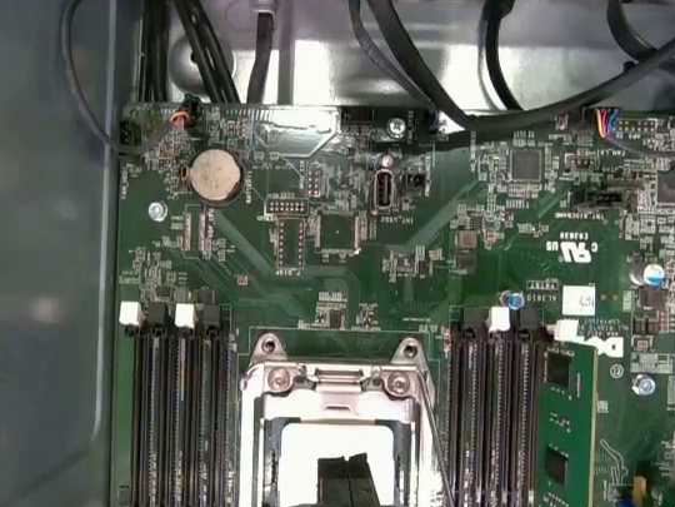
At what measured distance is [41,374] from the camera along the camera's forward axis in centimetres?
14.8

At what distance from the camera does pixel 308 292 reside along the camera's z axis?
19.6 cm

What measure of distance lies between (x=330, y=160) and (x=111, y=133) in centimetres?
8.6

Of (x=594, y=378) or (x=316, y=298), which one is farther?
(x=316, y=298)

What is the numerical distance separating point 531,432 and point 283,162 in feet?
0.47

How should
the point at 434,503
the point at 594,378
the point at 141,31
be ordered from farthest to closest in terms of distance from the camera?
the point at 141,31 → the point at 434,503 → the point at 594,378

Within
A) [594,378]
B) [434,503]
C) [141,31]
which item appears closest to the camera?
[594,378]

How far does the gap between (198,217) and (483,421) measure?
13.8 cm

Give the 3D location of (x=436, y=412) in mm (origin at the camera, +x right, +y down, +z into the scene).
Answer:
(39, 62, 193)

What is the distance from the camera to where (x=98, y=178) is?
0.18 metres

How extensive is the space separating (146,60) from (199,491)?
18.1 cm

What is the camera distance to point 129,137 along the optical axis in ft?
0.62

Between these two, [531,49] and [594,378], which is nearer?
[594,378]

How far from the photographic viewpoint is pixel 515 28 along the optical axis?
21.8 cm

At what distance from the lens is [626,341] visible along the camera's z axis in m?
0.20

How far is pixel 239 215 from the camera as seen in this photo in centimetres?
19.8

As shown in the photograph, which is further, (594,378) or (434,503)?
(434,503)

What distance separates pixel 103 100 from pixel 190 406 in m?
0.12

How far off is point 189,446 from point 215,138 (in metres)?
0.12

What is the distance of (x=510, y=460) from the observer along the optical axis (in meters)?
0.19

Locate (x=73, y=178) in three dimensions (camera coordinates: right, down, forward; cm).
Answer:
(-9.0, -2.6, 16.6)

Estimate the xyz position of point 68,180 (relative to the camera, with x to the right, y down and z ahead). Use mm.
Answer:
(-90, -24, 163)

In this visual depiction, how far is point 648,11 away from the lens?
0.727 ft
